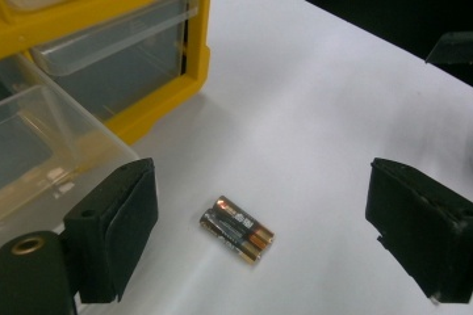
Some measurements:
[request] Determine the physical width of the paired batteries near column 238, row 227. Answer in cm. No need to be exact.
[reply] 3 cm
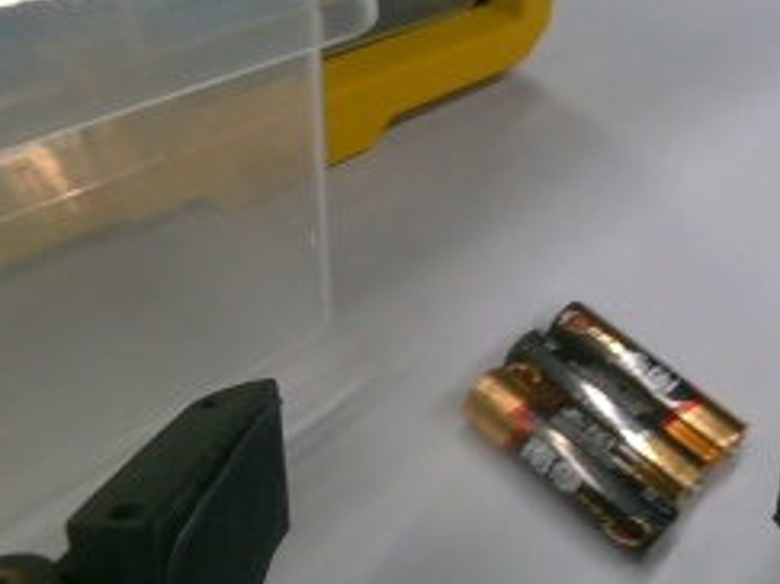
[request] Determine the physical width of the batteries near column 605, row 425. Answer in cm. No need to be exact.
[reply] 5 cm
